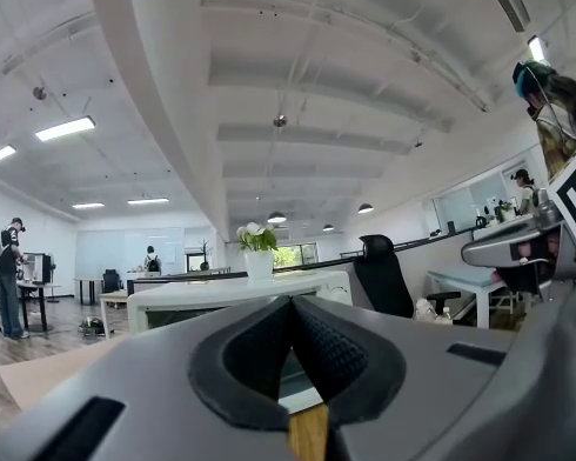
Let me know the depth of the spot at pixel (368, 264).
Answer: It's roughly 1.067 meters from the lens.
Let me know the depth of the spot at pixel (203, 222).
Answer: It's roughly 4.961 meters from the lens.
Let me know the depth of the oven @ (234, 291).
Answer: It's roughly 0.290 meters from the lens.
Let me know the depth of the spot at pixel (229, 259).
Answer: It's roughly 5.955 meters from the lens.
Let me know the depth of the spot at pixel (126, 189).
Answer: It's roughly 3.970 meters from the lens.
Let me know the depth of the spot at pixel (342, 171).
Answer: It's roughly 5.222 meters from the lens.
